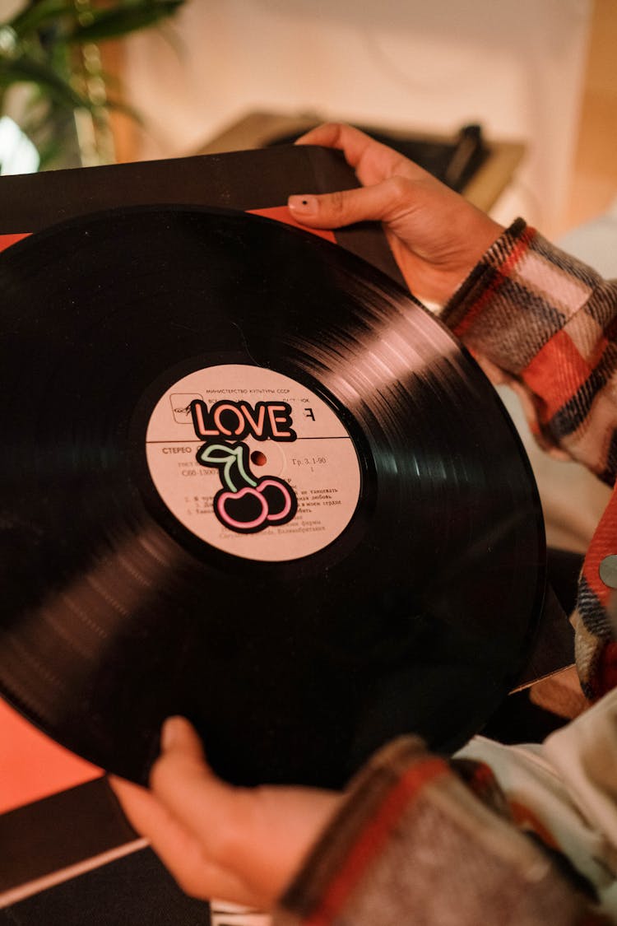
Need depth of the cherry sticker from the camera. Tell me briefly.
Approximately 20.6 inches.
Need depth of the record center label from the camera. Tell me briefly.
Approximately 20.9 inches.
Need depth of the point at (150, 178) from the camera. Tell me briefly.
Approximately 23.2 inches.
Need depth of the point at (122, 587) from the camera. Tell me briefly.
Approximately 18.3 inches.
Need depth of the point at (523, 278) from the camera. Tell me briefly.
Approximately 25.5 inches.
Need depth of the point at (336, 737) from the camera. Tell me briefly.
Approximately 18.4 inches.
